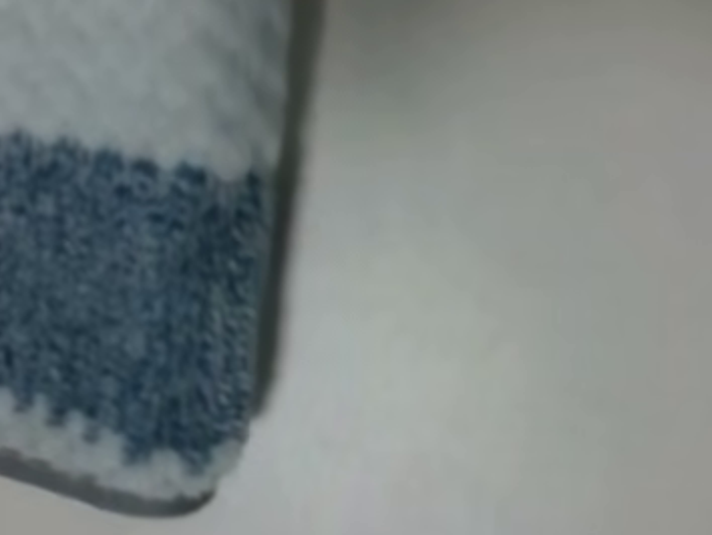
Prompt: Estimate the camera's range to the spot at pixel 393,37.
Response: Around 20.0cm.

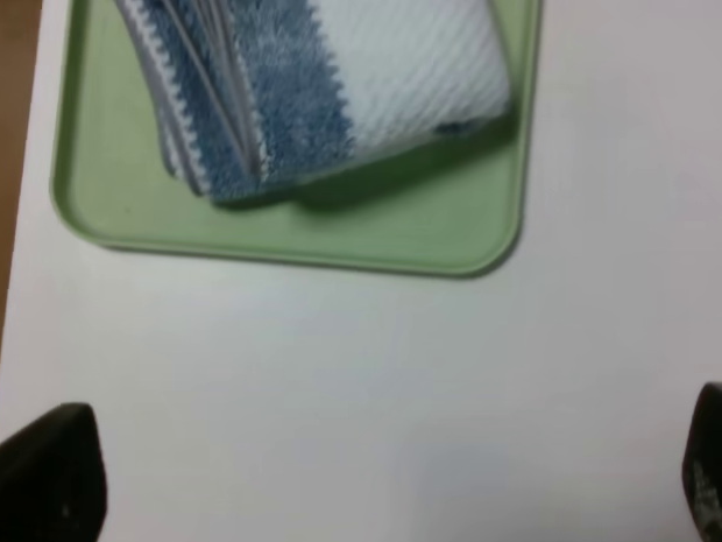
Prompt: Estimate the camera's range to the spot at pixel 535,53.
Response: Around 41.8cm.

